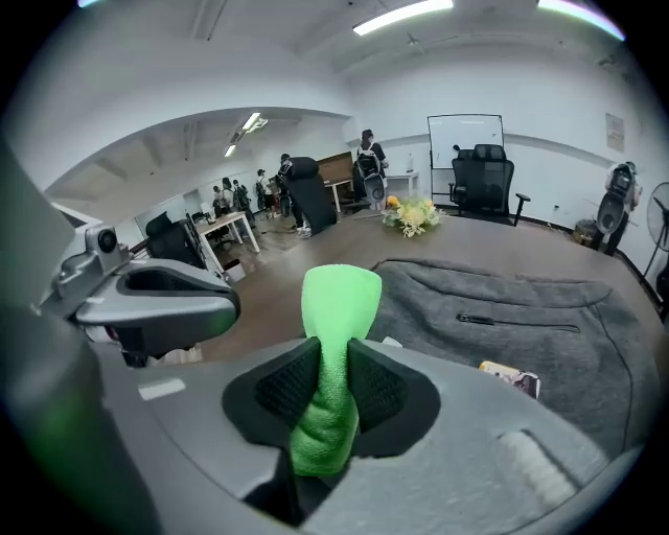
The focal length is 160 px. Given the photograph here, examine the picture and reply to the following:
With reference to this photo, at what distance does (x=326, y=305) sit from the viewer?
0.109 metres

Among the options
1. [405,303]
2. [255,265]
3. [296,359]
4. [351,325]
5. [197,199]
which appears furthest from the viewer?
[197,199]

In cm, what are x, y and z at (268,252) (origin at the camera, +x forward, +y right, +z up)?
(260.0, -112.9, 14.2)

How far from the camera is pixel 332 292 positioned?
11.3 cm

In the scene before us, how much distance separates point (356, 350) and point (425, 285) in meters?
0.161

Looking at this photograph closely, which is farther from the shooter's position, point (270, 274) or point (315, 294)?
point (270, 274)

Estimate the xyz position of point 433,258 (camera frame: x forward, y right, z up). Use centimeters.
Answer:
(32.6, 22.8, 0.4)

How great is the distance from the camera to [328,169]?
392.5 cm

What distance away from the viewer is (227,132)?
3363 mm

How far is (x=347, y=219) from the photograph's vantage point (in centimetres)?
67.7

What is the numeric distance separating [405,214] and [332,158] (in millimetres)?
4064

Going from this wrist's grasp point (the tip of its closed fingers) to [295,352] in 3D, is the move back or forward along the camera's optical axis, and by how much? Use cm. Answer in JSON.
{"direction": "back", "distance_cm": 2.8}

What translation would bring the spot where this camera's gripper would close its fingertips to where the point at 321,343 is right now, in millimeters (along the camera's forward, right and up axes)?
(-8, -1, -2)

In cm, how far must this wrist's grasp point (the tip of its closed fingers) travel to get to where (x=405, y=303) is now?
12.6

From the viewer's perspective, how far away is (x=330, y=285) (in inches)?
4.58

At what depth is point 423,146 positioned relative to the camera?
2351 millimetres

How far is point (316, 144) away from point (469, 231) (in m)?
4.600

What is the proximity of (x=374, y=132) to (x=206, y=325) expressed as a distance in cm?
387.0

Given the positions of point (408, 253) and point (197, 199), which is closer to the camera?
point (408, 253)

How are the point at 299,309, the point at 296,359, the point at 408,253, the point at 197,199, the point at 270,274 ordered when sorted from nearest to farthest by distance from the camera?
1. the point at 296,359
2. the point at 299,309
3. the point at 408,253
4. the point at 270,274
5. the point at 197,199

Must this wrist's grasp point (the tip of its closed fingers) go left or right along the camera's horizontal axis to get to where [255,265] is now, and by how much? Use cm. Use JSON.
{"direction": "left", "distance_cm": 118.6}

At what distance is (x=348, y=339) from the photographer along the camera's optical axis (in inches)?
3.87

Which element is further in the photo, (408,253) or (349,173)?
(349,173)

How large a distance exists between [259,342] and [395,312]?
8.38 inches

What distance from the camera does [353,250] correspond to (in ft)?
1.420

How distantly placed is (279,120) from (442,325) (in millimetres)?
5804

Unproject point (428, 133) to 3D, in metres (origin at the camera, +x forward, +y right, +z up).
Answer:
(2.124, 1.696, 2.293)
